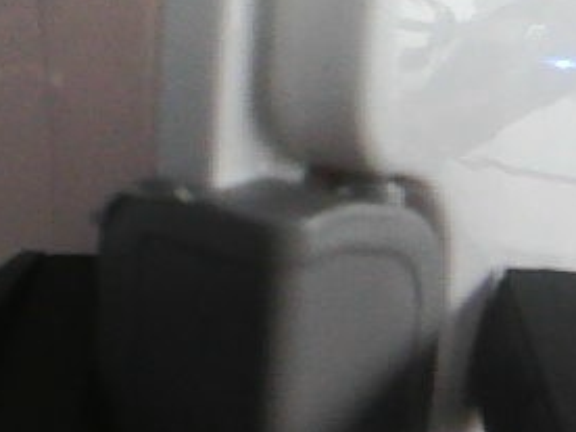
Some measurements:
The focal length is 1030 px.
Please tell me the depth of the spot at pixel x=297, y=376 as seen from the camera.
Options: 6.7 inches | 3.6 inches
3.6 inches
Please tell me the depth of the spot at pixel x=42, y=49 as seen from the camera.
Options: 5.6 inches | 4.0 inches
4.0 inches
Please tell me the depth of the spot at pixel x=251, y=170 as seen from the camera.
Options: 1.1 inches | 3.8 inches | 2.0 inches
3.8 inches
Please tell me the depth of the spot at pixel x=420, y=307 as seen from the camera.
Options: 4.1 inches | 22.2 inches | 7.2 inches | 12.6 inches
4.1 inches
